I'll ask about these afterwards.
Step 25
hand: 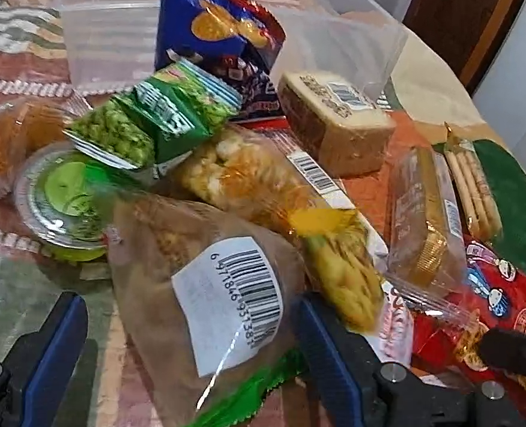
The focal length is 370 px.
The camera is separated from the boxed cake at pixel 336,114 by 8.4in.
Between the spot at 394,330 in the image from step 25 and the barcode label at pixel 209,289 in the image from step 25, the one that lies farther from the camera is the spot at 394,330 in the image from step 25.
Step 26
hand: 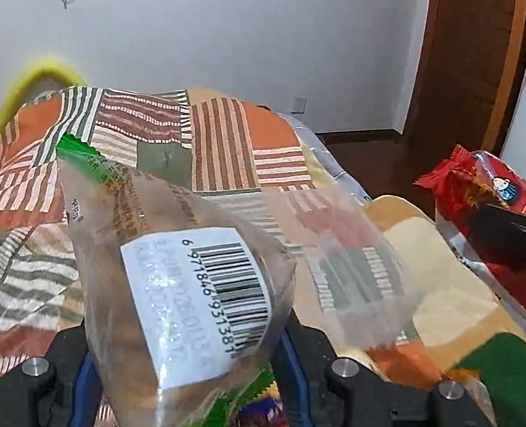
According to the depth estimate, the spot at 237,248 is 3.5in from the camera.
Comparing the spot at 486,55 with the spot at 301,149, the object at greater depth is the spot at 486,55.
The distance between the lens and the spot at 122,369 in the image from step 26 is 2.6in.
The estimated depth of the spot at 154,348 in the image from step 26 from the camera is 2.6in.
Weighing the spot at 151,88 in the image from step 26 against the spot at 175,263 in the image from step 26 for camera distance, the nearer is the spot at 175,263 in the image from step 26.
